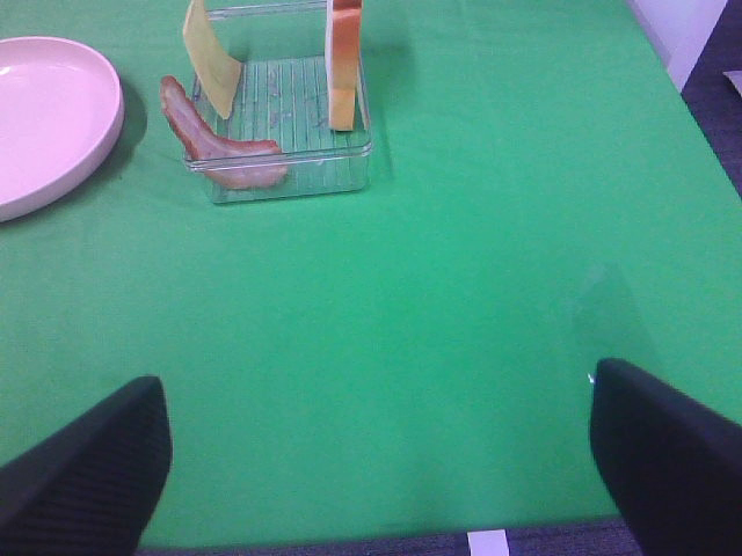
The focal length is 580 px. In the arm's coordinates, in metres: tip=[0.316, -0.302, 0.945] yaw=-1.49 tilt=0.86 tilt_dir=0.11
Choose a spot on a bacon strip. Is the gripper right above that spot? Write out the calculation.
Bacon strip: pixel (202, 144)
Where the gripper would land: (374, 510)
Gap right in the image ≈ -0.122 m
Gap up in the image ≈ 0.242 m
Image right, in the arm's axes = (cos(yaw), sin(yaw)) = (cos(-1.49), sin(-1.49)) = (0.081, -0.997)
Image up, in the arm's axes = (-sin(yaw), cos(yaw)) = (0.997, 0.081)
Move = gap right × image right + gap up × image up = -0.122 × (0.081, -0.997) + 0.242 × (0.997, 0.081) = (0.231, 0.141) m
New position = tip + move = (0.316, -0.302) + (0.231, 0.141) = (0.547, -0.161) m
Length of the move = √(0.231² + 0.141²) = 0.271 m
Lined up (within 0.02 m)? 0.271 ≥ 0.02, so no
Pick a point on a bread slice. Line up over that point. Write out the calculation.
Bread slice: pixel (343, 86)
Where the gripper would land: (374, 510)
Gap right in the image ≈ -0.021 m
Gap up in the image ≈ 0.298 m
Image right, in the arm's axes = (cos(yaw), sin(yaw)) = (cos(-1.49), sin(-1.49)) = (0.081, -0.997)
Image up, in the arm's axes = (-sin(yaw), cos(yaw)) = (0.997, 0.081)
Move = gap right × image right + gap up × image up = -0.021 × (0.081, -0.997) + 0.298 × (0.997, 0.081) = (0.295, 0.045) m
New position = tip + move = (0.316, -0.302) + (0.295, 0.045) = (0.611, -0.257) m
Length of the move = √(0.295² + 0.045²) = 0.298 m
Lined up to begin with (within 0.02 m)? 0.298 ≥ 0.02, so no
